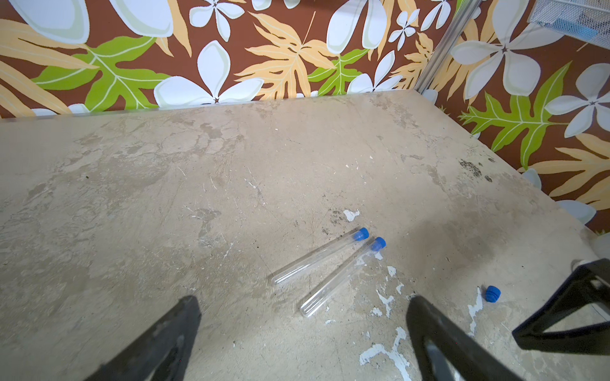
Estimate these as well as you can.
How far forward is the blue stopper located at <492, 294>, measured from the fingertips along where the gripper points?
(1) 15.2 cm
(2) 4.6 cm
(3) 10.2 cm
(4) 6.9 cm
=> 1
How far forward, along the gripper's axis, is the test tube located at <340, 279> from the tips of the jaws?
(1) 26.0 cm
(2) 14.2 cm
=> 2
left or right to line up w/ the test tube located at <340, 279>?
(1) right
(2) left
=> 1
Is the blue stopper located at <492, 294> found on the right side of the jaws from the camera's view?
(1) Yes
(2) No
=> 1
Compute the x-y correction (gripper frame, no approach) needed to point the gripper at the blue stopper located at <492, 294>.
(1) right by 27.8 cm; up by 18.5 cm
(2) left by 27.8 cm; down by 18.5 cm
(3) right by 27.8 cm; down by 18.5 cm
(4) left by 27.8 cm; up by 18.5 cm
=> 3
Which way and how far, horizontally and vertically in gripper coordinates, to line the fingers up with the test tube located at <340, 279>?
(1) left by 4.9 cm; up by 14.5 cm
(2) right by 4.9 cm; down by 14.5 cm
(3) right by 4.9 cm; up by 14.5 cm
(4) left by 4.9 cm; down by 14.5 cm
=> 2
